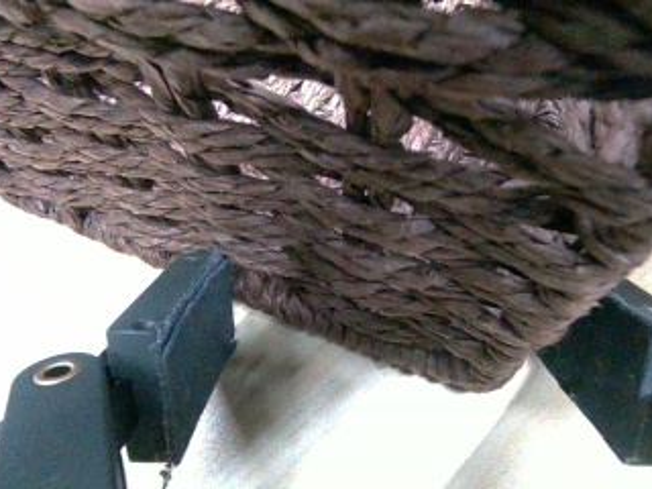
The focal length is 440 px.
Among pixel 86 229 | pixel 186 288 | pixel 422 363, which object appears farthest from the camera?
pixel 86 229

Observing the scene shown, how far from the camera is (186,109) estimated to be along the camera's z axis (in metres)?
0.052

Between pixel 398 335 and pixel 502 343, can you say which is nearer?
pixel 502 343

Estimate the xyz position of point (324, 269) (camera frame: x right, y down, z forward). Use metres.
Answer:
(0.000, 0.004, 0.072)

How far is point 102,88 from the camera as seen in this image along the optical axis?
0.064m

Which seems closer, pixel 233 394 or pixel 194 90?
pixel 194 90

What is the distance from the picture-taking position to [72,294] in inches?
3.91

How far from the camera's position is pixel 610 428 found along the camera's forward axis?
6.7 cm

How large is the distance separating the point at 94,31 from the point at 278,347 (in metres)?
0.070

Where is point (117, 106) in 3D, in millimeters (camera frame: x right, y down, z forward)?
(-30, -20, 64)

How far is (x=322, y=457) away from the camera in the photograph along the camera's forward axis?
0.087 metres

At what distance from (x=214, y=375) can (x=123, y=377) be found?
0.022m

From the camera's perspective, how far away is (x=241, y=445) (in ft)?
0.276

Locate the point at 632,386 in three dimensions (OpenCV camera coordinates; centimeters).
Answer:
(4.4, 2.1, 6.2)

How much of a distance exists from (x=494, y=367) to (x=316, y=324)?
3.8 centimetres

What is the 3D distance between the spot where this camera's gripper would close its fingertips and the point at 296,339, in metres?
0.028

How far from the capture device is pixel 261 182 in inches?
2.45

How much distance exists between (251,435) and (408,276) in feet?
0.158

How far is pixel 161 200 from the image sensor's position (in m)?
0.082

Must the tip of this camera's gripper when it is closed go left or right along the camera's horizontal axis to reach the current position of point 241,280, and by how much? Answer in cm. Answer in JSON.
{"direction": "left", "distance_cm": 3.1}

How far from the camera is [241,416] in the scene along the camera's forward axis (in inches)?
3.43

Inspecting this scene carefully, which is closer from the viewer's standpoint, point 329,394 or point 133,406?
point 133,406

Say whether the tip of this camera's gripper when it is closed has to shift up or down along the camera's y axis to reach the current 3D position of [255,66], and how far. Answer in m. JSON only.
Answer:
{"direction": "up", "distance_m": 0.024}

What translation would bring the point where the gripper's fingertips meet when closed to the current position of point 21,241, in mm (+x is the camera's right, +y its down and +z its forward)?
(-93, -8, 4)

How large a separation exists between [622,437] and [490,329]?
0.095ft

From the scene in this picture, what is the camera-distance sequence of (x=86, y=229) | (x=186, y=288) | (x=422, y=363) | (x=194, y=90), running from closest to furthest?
(x=194, y=90) → (x=186, y=288) → (x=422, y=363) → (x=86, y=229)

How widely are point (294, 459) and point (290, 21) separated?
0.249 feet
